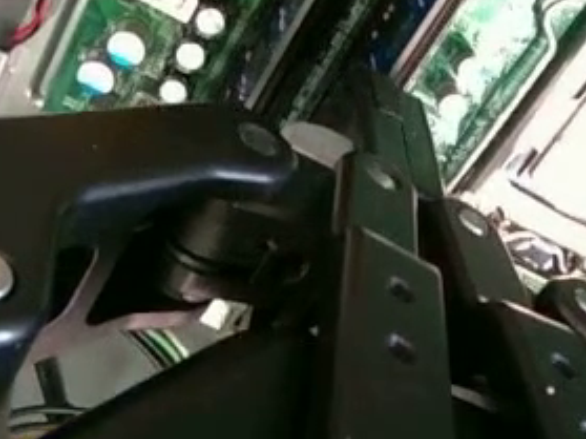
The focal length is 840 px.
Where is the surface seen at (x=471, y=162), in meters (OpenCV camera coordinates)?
(0.041, -0.013, 0.190)

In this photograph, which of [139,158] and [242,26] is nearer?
[139,158]

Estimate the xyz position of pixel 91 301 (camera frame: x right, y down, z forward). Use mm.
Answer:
(-25, 10, 105)

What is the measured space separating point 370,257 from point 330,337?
0.055ft

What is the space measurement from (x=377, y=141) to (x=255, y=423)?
0.069 meters

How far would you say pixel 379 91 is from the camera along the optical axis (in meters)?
0.155

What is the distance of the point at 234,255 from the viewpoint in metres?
0.113

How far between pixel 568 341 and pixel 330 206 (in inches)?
1.45

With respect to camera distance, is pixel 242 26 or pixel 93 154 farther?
pixel 242 26

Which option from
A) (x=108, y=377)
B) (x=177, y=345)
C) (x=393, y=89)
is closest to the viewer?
(x=393, y=89)

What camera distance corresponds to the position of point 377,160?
130mm

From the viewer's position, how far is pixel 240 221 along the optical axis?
11.1 centimetres

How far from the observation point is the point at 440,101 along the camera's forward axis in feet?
0.598

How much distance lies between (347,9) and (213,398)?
107mm

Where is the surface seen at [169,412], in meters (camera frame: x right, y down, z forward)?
(-0.011, 0.017, 0.077)

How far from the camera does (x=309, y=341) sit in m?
0.093

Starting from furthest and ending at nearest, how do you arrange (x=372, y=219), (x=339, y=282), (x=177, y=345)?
(x=177, y=345) → (x=372, y=219) → (x=339, y=282)

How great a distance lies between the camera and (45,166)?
0.300ft

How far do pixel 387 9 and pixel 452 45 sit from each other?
0.056 ft

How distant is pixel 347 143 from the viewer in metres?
0.138

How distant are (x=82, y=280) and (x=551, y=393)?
0.179 ft

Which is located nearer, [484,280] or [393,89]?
[484,280]

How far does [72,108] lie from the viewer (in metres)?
0.187
